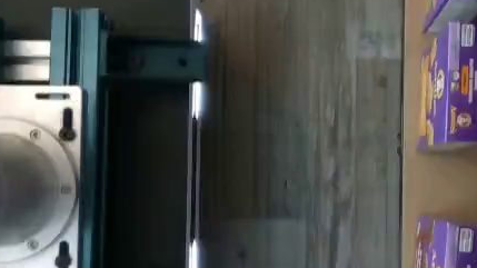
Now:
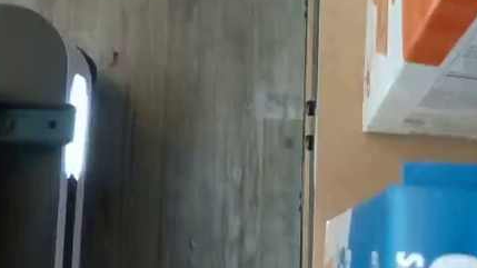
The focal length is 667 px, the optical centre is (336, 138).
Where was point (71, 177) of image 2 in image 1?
[194, 116]
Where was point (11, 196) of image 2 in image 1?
[140, 135]
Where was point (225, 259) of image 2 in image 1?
[320, 200]
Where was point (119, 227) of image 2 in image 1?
[214, 167]
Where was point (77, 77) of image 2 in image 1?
[197, 12]
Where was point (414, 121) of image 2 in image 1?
out of view
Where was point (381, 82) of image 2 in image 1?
out of view
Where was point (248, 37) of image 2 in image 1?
out of view
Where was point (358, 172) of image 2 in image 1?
out of view
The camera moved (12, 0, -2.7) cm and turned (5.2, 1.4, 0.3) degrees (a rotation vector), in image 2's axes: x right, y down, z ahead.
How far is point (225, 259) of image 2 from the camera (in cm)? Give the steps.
Match in image 1: (320, 200)
Lens distortion: small
With the camera's turn undone = (320, 200) rotated by (-5.2, -1.4, -0.3) degrees = (304, 262)
Disparity in x = 304 - 225 = 79 px
Pixels from centre = 304 - 336 = -32 px
Depth = (focal length * move right - pixels from centre * move ahead) / disparity = (667 * 12 - (-32) * (-2.7)) / 79 = (8004 - 86.4) / 79 = 7917.6 / 79 = 100.2 cm
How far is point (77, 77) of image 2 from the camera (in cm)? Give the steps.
Match in image 1: (197, 12)
Lens distortion: small
With the camera's turn undone = (197, 12) rotated by (-5.2, -1.4, -0.3) degrees = (181, 74)
Disparity in x = 181 - 77 = 104 px
Pixels from centre = 181 - 336 = -155 px
Depth = (focal length * move right - pixels from centre * move ahead) / disparity = (667 * 12 - (-155) * (-2.7)) / 104 = (8004 - 418.5) / 104 = 7585.5 / 104 = 72.9 cm
